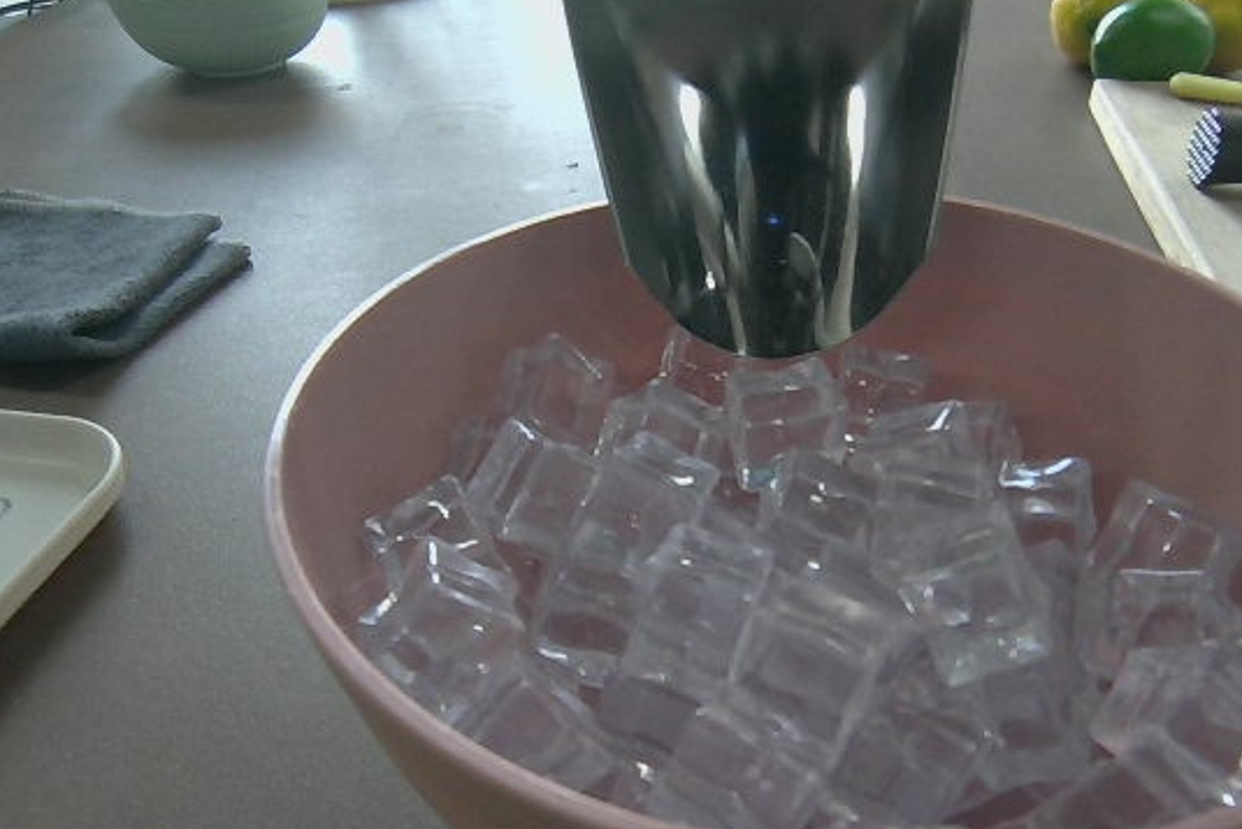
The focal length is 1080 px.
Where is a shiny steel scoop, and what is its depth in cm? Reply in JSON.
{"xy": [769, 107], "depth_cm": 19.6}
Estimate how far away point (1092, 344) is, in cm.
25.0
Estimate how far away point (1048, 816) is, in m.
0.173
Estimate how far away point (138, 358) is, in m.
0.396
